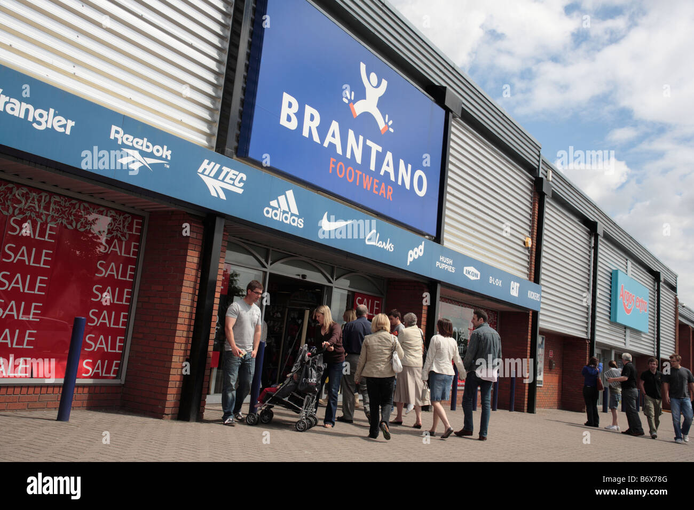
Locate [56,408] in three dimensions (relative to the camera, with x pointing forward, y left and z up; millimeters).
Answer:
(6758, 3401, -1796)

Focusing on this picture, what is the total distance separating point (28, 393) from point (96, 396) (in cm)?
86

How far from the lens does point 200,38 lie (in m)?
7.63

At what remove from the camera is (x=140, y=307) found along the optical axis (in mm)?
7602

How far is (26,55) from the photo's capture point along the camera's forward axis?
5797mm

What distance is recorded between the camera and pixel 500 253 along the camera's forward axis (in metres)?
15.4

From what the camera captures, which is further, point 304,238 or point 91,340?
point 304,238

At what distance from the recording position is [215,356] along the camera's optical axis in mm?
8883

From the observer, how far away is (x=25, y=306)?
21.2 ft

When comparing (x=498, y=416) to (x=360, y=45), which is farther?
(x=498, y=416)

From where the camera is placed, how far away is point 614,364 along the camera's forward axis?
12.9m

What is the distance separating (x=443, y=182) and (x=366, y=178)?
9.64 ft

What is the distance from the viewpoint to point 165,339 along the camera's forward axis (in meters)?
7.26

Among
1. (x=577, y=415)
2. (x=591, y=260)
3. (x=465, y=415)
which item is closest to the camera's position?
(x=465, y=415)

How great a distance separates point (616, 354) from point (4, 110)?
2742cm

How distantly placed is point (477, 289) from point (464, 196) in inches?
87.9

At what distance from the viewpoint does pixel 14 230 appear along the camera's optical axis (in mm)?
6355

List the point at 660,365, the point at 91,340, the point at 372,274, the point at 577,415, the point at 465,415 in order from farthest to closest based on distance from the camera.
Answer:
1. the point at 660,365
2. the point at 577,415
3. the point at 372,274
4. the point at 465,415
5. the point at 91,340

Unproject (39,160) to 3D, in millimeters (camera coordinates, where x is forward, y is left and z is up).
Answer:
(5570, 2963, 909)

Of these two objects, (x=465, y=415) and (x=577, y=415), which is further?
(x=577, y=415)

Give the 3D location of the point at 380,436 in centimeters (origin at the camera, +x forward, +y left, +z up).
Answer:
(775, -45, -244)

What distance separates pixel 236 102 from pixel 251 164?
0.84m

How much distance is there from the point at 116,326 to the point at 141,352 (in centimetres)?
47
